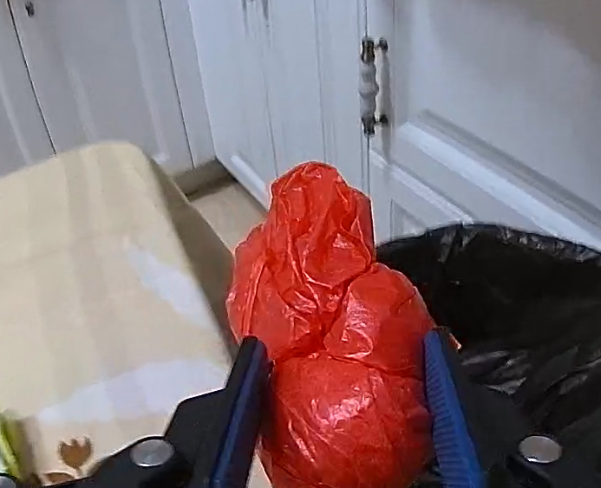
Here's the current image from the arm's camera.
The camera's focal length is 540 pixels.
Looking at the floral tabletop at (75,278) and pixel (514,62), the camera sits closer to the floral tabletop at (75,278).
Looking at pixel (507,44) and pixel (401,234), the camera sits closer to pixel (507,44).
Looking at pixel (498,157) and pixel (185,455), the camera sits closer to pixel (185,455).
